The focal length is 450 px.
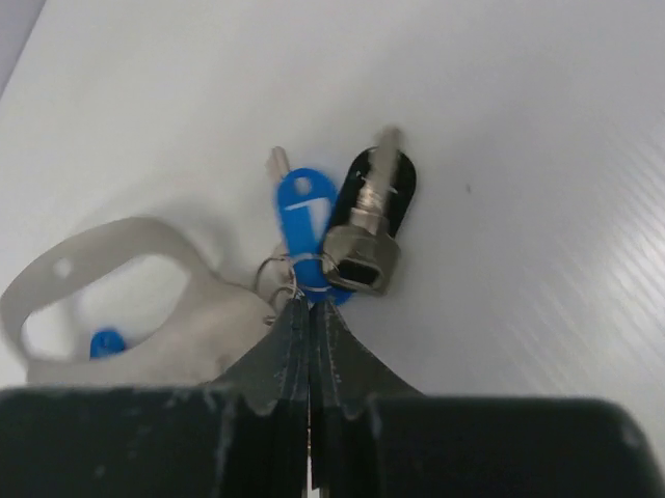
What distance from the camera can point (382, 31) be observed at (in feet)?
0.466

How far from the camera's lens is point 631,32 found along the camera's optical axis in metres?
0.113

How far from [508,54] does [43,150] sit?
0.230m

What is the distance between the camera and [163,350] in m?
0.189

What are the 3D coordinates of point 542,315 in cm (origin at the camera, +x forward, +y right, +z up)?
(13.0, 6.0, -1.9)

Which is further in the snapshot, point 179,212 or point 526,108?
point 179,212

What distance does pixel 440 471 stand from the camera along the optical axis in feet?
0.097

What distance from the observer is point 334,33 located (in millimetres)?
149

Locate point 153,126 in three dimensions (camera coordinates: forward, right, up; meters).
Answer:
(0.193, -0.078, 0.054)

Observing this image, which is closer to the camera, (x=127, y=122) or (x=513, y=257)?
(x=513, y=257)

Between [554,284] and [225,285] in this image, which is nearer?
[554,284]

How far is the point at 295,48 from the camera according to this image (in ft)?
0.514

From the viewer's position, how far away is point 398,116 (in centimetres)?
14.3

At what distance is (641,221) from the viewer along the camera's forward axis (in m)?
0.117

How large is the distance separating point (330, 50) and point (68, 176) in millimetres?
158

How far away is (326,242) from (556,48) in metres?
0.082

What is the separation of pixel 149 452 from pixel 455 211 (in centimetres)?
12.2

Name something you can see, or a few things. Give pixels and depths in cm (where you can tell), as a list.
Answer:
- blue tag (306,208): 14.5 cm
- keyring (113,249)
- metal key (368,241): 13.3 cm
